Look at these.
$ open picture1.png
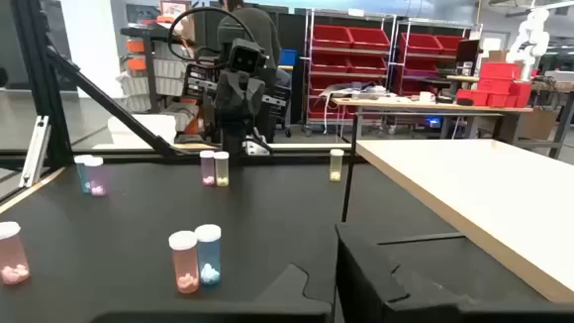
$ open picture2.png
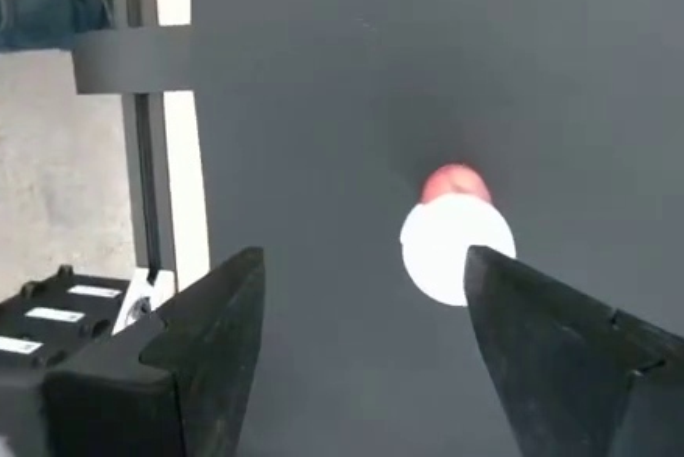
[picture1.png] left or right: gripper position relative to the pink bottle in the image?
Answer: Right
